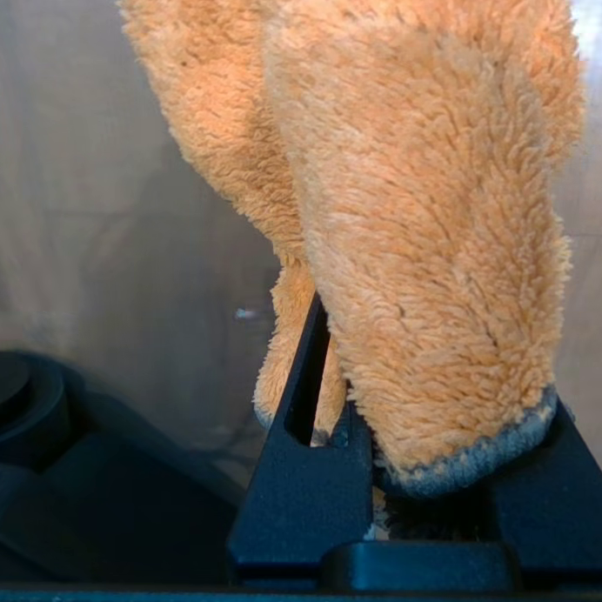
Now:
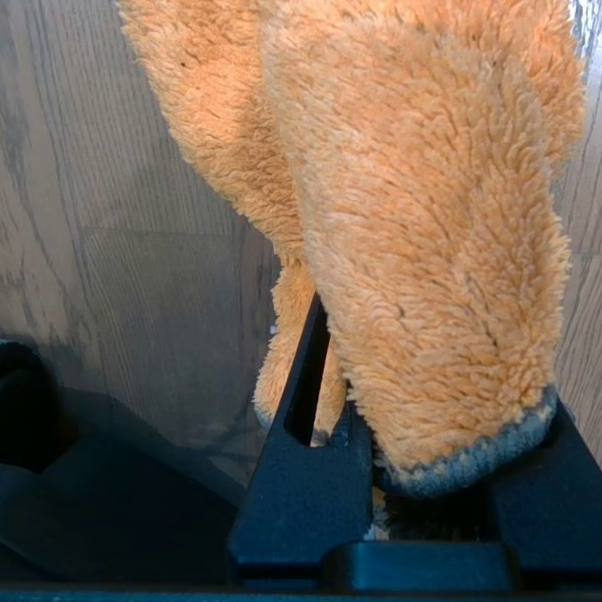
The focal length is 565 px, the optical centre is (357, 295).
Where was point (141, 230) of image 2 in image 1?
[113, 214]
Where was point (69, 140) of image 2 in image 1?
[38, 123]
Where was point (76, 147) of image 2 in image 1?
[46, 130]
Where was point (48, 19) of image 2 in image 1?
[14, 0]
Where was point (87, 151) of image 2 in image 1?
[57, 134]
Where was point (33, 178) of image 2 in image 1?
[4, 162]
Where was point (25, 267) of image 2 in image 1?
out of view
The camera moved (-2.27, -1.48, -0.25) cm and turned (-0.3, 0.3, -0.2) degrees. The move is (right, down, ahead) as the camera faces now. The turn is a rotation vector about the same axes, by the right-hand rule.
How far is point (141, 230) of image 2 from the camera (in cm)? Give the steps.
In image 1: (113, 214)
Lens distortion: small
Without the rotation = (113, 214) rotated by (0.3, -0.3, 0.2) degrees = (110, 210)
Shift in x = 110 - 141 = -31 px
Pixels from centre = 110 - 357 = -247 px
Depth = (focal length * move right - pixels from centre * move ahead) / shift = (565 * (-2.27) - (-247) * (-0.25)) / (-31) = (-1282.55 - 61.75) / (-31) = -1344.3 / (-31) = 43.4 cm
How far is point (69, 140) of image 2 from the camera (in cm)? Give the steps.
In image 1: (38, 123)
Lens distortion: small
Without the rotation = (38, 123) rotated by (0.3, -0.3, 0.2) degrees = (34, 118)
Shift in x = 34 - 69 = -35 px
Pixels from centre = 34 - 357 = -323 px
Depth = (focal length * move right - pixels from centre * move ahead) / shift = (565 * (-2.27) - (-323) * (-0.25)) / (-35) = (-1282.55 - 80.75) / (-35) = -1363.3 / (-35) = 39.0 cm
